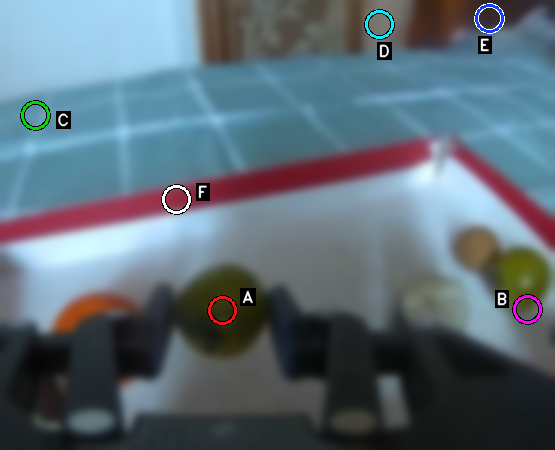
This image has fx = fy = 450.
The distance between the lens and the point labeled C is 433 millimeters.
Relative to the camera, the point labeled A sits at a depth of 137 millimeters.
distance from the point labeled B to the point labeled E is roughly 1191 millimeters
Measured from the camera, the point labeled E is 1095 millimeters away.
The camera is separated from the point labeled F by 254 millimeters.
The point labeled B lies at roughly 209 millimeters from the camera.
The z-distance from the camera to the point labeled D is 1030 millimeters.
